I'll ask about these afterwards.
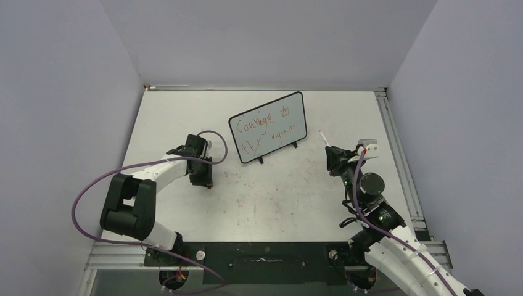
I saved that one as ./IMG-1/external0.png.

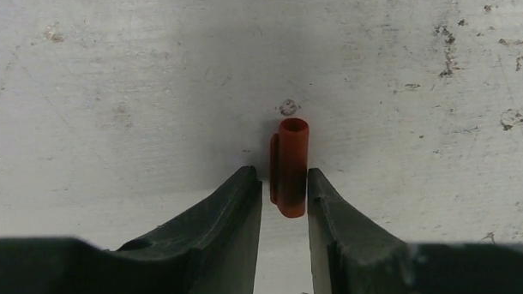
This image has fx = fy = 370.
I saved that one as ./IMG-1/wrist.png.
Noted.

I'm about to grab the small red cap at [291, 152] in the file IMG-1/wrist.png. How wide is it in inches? About 0.6 inches
